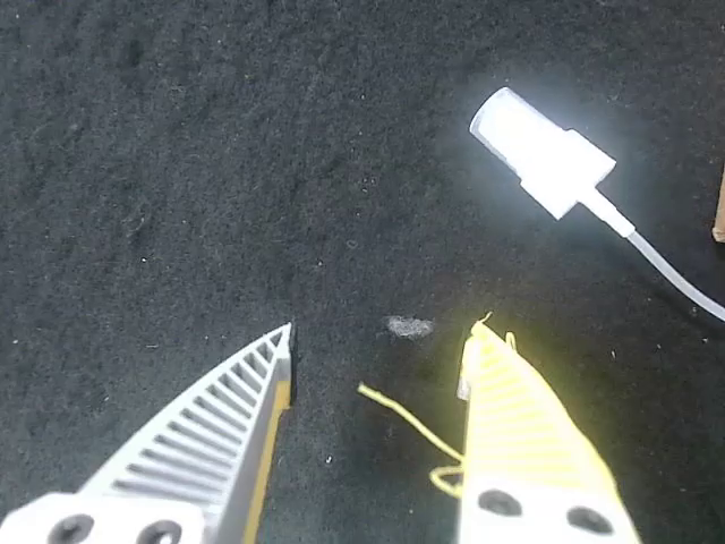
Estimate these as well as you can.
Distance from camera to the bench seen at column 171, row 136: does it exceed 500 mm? nope
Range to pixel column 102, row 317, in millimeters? 173 mm from the camera.
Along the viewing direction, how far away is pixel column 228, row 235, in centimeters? Looks like 17.7 cm.
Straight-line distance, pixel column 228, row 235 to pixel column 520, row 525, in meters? ~0.132 m
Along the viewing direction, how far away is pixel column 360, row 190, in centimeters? Maybe 17.7 cm.
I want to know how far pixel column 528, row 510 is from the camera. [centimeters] Around 7.4 cm.
